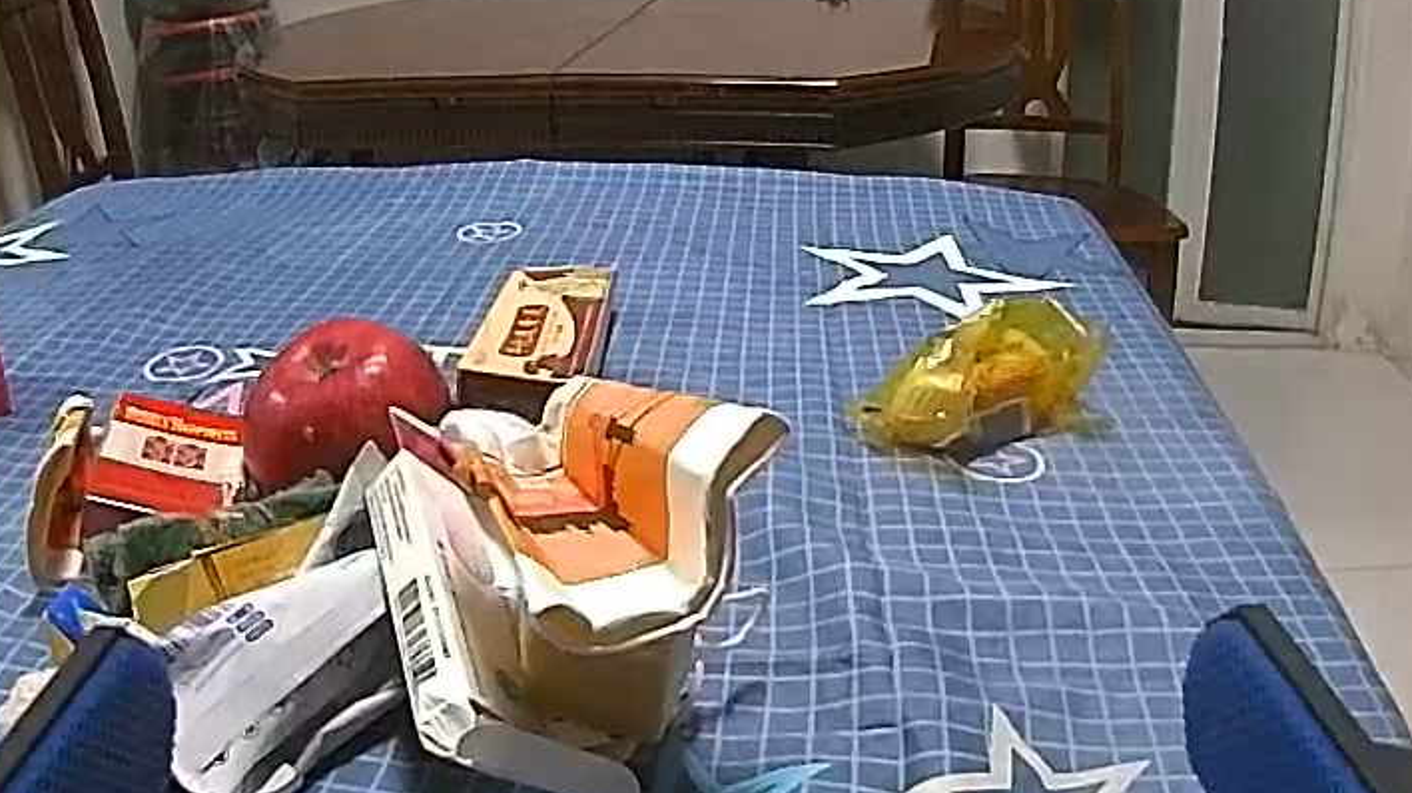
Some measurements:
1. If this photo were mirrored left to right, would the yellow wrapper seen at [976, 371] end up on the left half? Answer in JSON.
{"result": "yes"}
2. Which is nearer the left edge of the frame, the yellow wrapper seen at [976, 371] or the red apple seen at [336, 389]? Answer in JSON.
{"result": "the red apple"}
